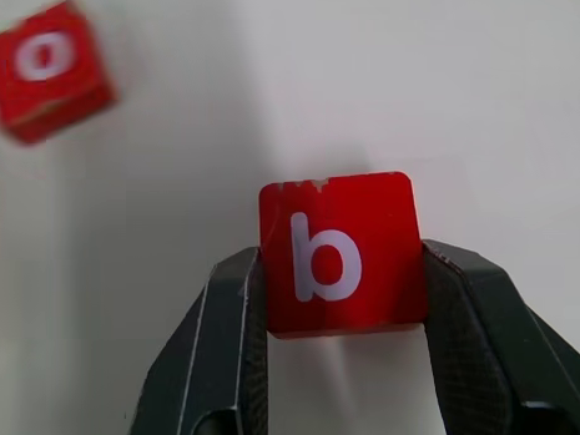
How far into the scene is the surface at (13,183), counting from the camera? Roughly 0.128 meters
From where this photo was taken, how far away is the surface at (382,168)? Roughly 0.117 meters
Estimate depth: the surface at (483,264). Roughly 0.081 meters
